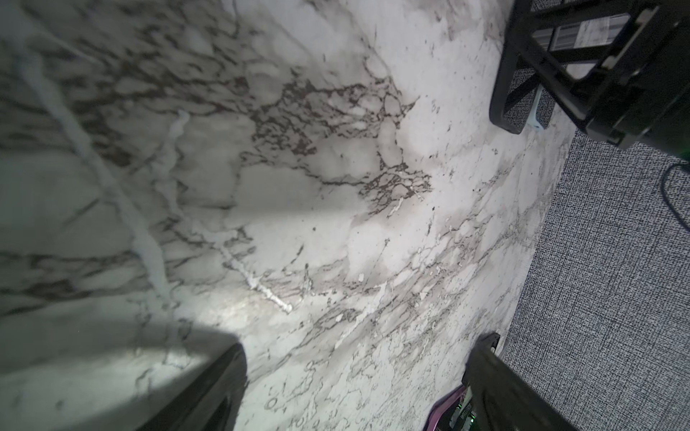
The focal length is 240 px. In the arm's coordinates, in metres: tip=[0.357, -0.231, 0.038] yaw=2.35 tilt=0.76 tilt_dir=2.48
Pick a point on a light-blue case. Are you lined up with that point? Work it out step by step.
Light-blue case: at (536, 121)
Spot straight below the gripper: (305, 315)
Error right in the image ≈ 0.287 m
Error up in the image ≈ 0.080 m
Image right, in the arm's axes = (cos(yaw), sin(yaw)) = (cos(2.35), sin(2.35)) = (-0.703, 0.711)
Image up, in the arm's axes = (-sin(yaw), cos(yaw)) = (-0.711, -0.703)
Move = error right × image right + error up × image up = 0.287 × (-0.703, 0.711) + 0.080 × (-0.711, -0.703) = (-0.259, 0.148) m
Target = tip + move = (0.357, -0.231) + (-0.259, 0.148) = (0.098, -0.083) m
Length of the move = √((-0.259)² + 0.148²) = 0.298 m
Lined up (within 0.02 m)? 0.298 ≥ 0.02, so no
